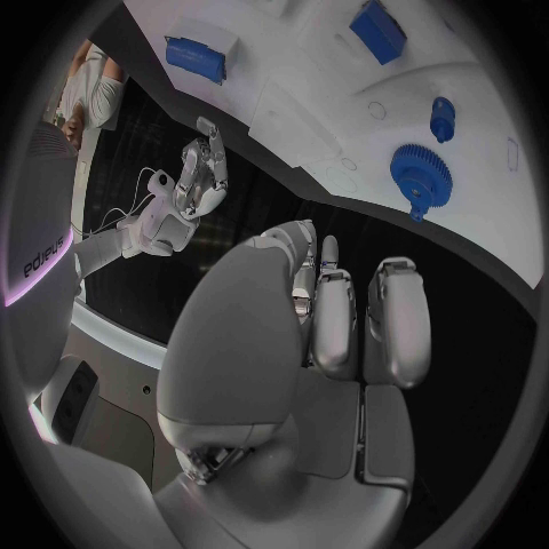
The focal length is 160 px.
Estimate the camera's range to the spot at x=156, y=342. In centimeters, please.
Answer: The camera is separated from the spot at x=156, y=342 by 120.1 centimeters.
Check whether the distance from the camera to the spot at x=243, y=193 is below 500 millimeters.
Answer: No.
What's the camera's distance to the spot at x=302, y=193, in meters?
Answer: Seen from the camera, the spot at x=302, y=193 lies at a depth of 0.519 meters.
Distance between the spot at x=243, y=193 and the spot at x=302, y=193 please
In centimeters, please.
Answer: The 3D distance between the spot at x=243, y=193 and the spot at x=302, y=193 comes to 56.7 centimeters.
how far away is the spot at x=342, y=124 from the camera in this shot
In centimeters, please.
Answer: The distance between the lens and the spot at x=342, y=124 is 11.7 centimeters.
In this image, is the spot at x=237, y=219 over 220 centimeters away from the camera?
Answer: No.
